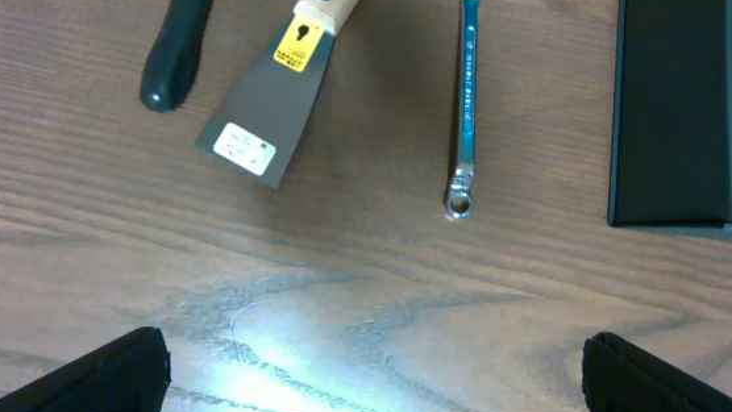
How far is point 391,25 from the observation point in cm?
25.5

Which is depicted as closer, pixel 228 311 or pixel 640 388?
pixel 640 388

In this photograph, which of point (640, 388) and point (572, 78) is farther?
point (572, 78)

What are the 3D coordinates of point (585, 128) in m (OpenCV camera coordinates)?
(0.137, -0.049, 0.262)

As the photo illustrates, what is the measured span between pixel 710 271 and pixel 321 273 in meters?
0.245

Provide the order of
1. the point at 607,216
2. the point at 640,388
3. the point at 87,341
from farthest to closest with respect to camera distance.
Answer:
the point at 607,216 → the point at 87,341 → the point at 640,388

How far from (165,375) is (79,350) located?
0.558 feet

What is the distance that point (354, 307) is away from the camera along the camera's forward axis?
0.793 feet

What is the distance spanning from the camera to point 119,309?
0.755 ft

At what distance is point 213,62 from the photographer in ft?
0.800

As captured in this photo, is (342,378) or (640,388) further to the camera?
(342,378)

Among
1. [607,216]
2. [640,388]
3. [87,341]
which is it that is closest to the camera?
[640,388]

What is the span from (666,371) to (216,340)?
0.214 meters

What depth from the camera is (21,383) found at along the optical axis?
0.224 meters

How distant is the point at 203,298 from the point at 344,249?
81 mm

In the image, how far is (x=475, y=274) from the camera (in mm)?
249

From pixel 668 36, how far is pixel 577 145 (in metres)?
0.073

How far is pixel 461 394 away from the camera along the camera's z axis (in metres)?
0.244

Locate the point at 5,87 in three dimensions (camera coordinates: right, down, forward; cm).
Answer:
(-19.4, -6.4, 23.3)

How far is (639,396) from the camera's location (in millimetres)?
74

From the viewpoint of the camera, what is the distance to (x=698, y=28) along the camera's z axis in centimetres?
20.3

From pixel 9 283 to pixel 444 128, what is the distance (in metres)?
0.250

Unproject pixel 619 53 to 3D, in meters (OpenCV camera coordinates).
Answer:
(0.162, -0.097, 0.265)
